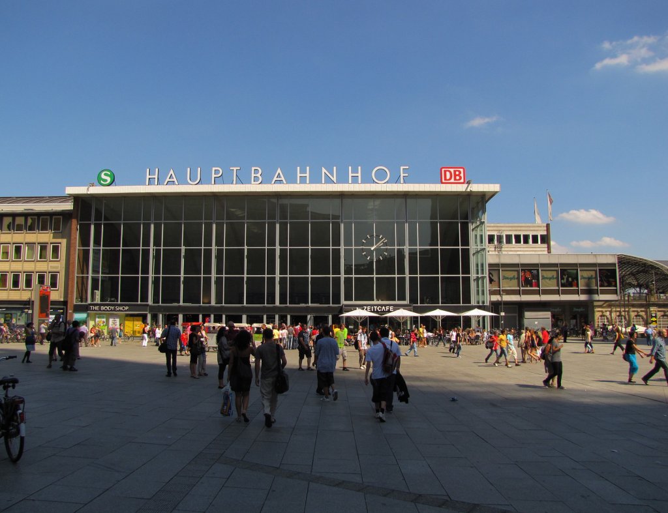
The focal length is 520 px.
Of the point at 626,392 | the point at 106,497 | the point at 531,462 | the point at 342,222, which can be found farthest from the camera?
the point at 342,222

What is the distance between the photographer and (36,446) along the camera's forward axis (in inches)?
287

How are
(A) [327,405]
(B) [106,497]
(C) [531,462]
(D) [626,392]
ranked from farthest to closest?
(D) [626,392], (A) [327,405], (C) [531,462], (B) [106,497]

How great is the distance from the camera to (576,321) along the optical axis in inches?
2325

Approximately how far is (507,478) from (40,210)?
171ft

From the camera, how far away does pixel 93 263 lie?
151 ft

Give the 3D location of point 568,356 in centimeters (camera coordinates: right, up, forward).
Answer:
(1251, -536, 2798)

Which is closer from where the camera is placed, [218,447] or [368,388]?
[218,447]

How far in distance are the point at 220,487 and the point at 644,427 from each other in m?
7.82

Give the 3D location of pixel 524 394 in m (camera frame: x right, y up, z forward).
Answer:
(4.97, -3.60, 13.66)

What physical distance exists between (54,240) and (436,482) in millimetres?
50836

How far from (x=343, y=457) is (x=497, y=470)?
2044 mm

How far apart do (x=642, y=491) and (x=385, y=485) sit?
2.89 metres

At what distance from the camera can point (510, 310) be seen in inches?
2330

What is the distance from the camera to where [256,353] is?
9.30 metres

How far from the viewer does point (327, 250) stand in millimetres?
45062

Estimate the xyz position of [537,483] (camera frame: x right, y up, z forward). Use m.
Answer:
(2.40, -2.69, 6.20)

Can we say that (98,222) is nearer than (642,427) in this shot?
No

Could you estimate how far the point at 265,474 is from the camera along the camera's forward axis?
638 centimetres

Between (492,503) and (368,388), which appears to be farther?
(368,388)

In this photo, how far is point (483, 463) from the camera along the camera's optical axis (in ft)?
23.1

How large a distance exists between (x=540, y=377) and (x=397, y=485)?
44.4 ft

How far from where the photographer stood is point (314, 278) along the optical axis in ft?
147
